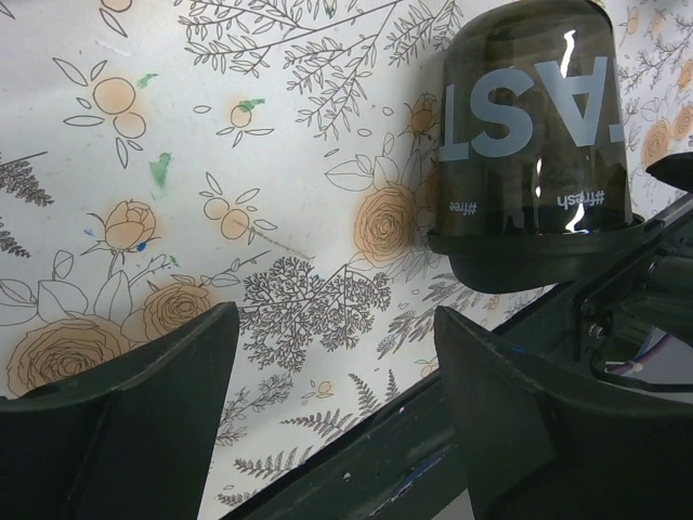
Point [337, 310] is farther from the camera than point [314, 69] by 4.2cm.
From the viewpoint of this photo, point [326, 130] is 18.2cm away.
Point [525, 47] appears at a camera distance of 15.2cm.
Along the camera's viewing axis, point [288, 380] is 21.1cm out.
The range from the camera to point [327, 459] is 24.8cm.
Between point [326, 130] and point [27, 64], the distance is 10.5cm.
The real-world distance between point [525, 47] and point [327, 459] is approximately 22.8cm.
